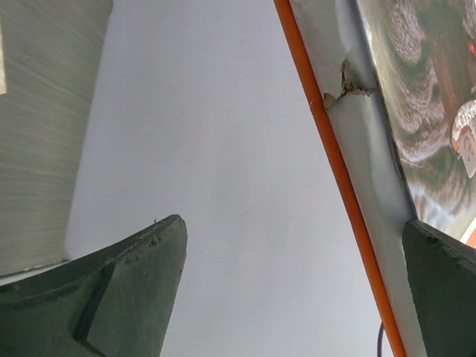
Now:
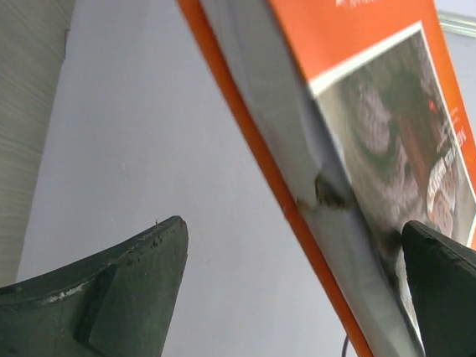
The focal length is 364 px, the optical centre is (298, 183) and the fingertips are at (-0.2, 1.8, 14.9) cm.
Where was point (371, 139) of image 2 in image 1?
[402, 47]
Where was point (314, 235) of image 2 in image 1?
[335, 130]
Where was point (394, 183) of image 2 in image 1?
[420, 96]
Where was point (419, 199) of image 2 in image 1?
[444, 123]
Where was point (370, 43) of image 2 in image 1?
out of view
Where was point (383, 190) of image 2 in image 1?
[407, 95]
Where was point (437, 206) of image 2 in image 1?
[464, 139]
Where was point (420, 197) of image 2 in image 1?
[445, 121]
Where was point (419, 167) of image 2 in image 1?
[449, 95]
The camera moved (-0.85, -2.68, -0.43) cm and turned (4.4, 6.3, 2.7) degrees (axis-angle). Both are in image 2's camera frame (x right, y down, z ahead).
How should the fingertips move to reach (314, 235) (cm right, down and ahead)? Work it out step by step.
In image 1: (335, 130)
Lens distortion: small
Without the rotation = (335, 130) rotated by (-4.4, -6.3, -2.7) degrees = (293, 158)
Shift in y = 158 - 235 = -77 px
Pixels from centre = 158 - 183 = -25 px
Depth = (focal length · move down - pixels from centre · move ahead) / shift = (364 · (-2.68) - (-25) · (-0.43)) / (-77) = (-975.52 - 10.75) / (-77) = -986.27 / (-77) = 12.8 cm
Right of the camera = (x - centre x) · depth / focal length = (314 - 298) · 12.8 / 364 = 0.6 cm
Down from the camera = (y - centre y) · depth / focal length = (235 - 183) · 12.8 / 364 = 1.8 cm
Offset = (right, down, depth) - fingertips = (0.6, 1.8, 12.8) - (-0.2, 1.8, 14.9) = (0.8, 0.0, -2.1) cm
If I closed now, would that point be between the fingertips? maybe
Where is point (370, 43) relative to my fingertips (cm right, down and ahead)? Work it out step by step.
In image 1: out of view, so can't triangulate
Depth ≈ 14.2 cm
Right of the camera = (x - centre x) · depth / focal length = (370 - 298) · 14.2 / 364 = 2.8 cm
Down from the camera = (y - centre y) · depth / focal length = (43 - 183) · 14.2 / 364 = -5.5 cm
Offset = (right, down, depth) - fingertips = (2.8, -5.5, 14.2) - (-0.2, 1.8, 14.9) = (3.0, -7.3, -0.7) cm
If I closed now, would that point be between the fingertips? no
